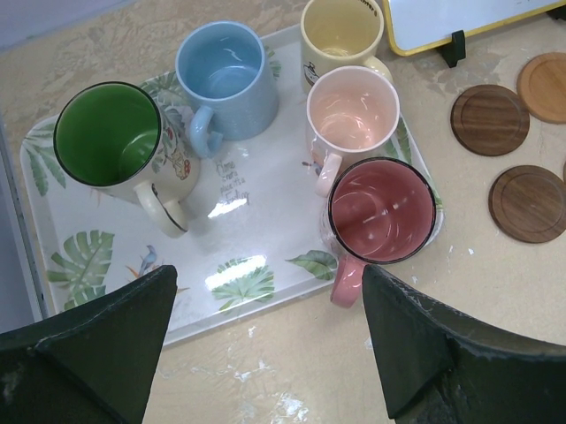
What's the straight-line gap from fingertip to the light blue cup seen at [225, 75]?
A: 34.3cm
B: 17.7cm
C: 9.1cm
-> A
If you want to line up with the pink cup seen at [380, 214], is it a left or a right move?
A: right
B: left
-> A
is it lined up with the yellow cup seen at [340, 30] within 3.6cm or not
A: No
B: Yes
-> A
fingertips to the leaf-patterned tray seen at [250, 255], forward component along the gripper's axis only?
A: 14.9cm
B: 28.5cm
-> A
For alignment with the leaf-patterned tray seen at [250, 255], what lateral step should the arm take?
A: 3.3cm right
B: 3.3cm left
-> B
